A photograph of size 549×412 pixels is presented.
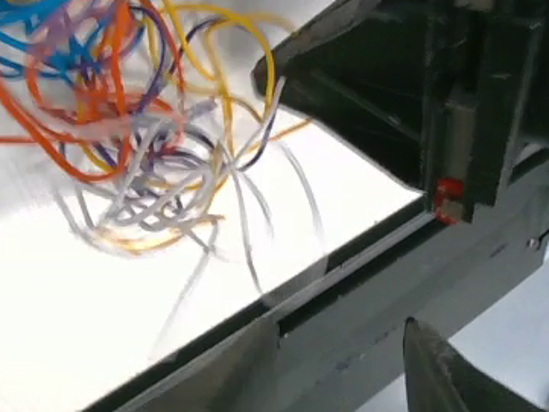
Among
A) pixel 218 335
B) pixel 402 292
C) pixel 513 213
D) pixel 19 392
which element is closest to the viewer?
pixel 19 392

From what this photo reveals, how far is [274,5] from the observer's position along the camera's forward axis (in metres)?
0.24

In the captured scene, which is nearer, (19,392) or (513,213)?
(19,392)

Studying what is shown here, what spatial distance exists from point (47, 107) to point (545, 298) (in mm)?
498

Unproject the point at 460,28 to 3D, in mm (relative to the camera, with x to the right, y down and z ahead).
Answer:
(44, -42, 145)

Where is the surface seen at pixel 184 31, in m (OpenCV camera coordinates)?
(-0.031, -0.060, 0.221)

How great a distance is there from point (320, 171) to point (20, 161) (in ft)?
0.44

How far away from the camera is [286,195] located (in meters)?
0.29

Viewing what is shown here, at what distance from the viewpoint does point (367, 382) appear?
0.42 meters

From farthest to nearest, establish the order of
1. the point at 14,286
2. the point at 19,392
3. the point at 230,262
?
the point at 230,262 > the point at 19,392 > the point at 14,286

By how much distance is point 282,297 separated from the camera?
1.068ft

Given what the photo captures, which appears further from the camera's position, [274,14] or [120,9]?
[274,14]

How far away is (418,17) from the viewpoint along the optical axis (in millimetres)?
163

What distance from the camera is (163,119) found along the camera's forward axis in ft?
0.76

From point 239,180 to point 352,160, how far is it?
6.6cm

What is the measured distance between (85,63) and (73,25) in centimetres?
1.2

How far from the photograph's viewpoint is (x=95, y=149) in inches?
8.75

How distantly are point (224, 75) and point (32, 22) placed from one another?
70 mm

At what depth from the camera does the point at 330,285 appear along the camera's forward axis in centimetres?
34.6

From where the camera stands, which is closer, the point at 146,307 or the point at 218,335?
the point at 146,307

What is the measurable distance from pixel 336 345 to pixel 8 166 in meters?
0.23

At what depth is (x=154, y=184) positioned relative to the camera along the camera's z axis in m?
0.24

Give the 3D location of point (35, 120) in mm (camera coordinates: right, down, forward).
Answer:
(-76, -27, 206)
